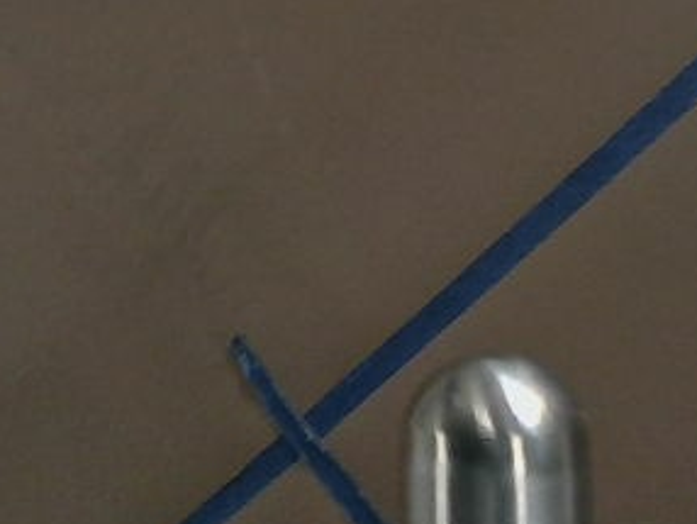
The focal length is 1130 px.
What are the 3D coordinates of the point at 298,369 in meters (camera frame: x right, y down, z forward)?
(-0.016, 0.035, 0.383)

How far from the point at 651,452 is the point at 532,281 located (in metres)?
0.063

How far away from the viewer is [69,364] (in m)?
0.411

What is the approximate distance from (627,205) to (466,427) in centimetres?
22.5

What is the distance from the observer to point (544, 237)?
0.354 meters

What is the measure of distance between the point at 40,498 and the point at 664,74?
260mm

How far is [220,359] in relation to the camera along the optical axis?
0.392 metres

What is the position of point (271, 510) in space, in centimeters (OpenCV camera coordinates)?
(-2.5, 8.2, 38.8)

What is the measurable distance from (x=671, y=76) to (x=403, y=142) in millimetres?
88

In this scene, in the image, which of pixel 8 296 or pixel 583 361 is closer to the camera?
pixel 583 361

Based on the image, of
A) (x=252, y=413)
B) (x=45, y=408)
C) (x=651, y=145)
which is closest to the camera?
(x=651, y=145)

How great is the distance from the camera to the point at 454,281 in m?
0.364

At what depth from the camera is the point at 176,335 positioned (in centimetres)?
39.8

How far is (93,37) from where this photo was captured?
403mm

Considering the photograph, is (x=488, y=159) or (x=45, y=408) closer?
(x=488, y=159)

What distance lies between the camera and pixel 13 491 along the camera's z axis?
42.0cm

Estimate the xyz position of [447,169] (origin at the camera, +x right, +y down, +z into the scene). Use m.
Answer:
(0.032, -0.030, 0.364)

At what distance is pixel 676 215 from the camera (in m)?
0.341

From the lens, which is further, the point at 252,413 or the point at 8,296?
the point at 8,296

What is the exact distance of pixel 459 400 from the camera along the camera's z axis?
13.9 cm

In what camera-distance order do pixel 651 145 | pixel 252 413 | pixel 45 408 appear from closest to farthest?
1. pixel 651 145
2. pixel 252 413
3. pixel 45 408

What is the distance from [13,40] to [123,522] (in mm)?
176

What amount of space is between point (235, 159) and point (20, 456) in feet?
0.435
